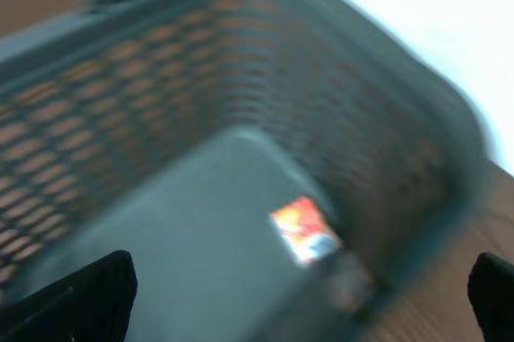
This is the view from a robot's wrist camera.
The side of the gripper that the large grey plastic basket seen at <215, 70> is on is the left.
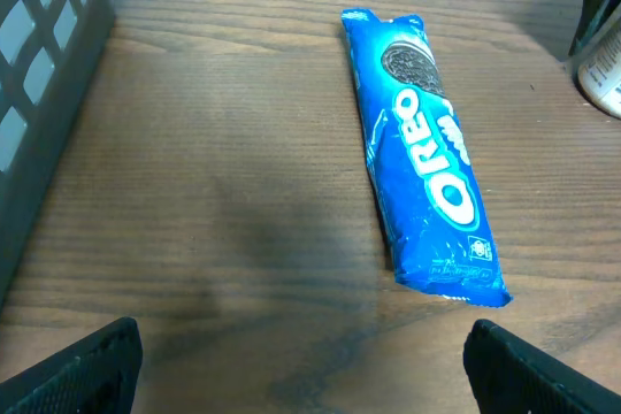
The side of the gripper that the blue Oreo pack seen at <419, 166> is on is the right.
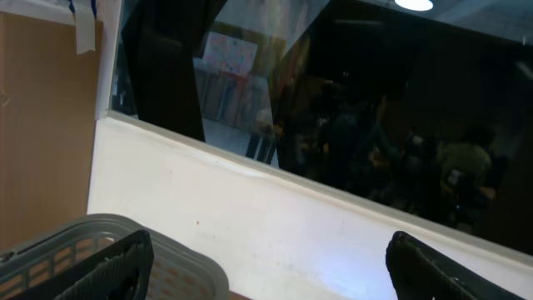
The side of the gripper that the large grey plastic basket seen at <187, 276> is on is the left.
